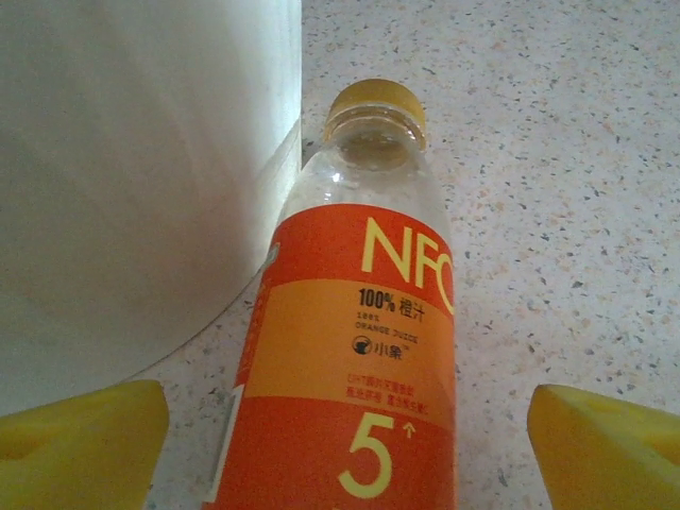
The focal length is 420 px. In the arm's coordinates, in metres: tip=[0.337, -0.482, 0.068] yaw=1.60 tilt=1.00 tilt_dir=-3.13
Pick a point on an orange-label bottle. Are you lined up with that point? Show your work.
Orange-label bottle: at (343, 420)
Where the gripper would land if lowered straight down: (345, 406)
Offset right in the image ≈ -0.001 m
Offset up in the image ≈ -0.005 m
Image right, in the arm's axes = (cos(yaw), sin(yaw)) = (cos(1.60), sin(1.60)) = (-0.029, 1.000)
Image up, in the arm's axes = (-sin(yaw), cos(yaw)) = (-1.000, -0.029)
Move = offset right × image right + offset up × image up = -0.001 × (-0.029, 1.000) + (-0.005) × (-1.000, -0.029) = (0.005, -0.001) m
Goal = tip + move = (0.337, -0.482) + (0.005, -0.001) = (0.342, -0.483) m
Length of the move = √(0.005² + (-0.001)²) = 0.005 m
Lined up (within 0.02 m)? 0.005 < 0.02, so yes
